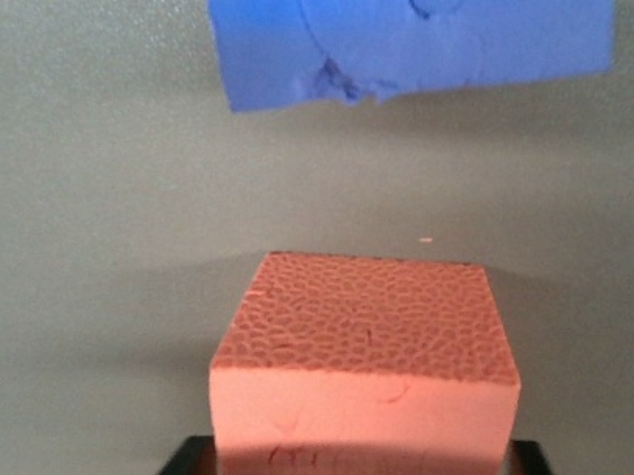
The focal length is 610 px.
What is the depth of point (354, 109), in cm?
15.4
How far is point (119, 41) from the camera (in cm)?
14.7
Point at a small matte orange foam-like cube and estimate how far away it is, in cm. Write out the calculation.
Position in the image: (366, 382)
Opposite edges: (213, 428), (509, 438)
Size in the image = sqrt((509 - 213)**2 + (438 - 428)**2) = 296 px
Actual size ~ 5.9 cm
Depth = focal length * actual size / size in the image = 610 * 5.9 / 296 = 12.2 cm
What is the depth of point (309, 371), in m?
0.115
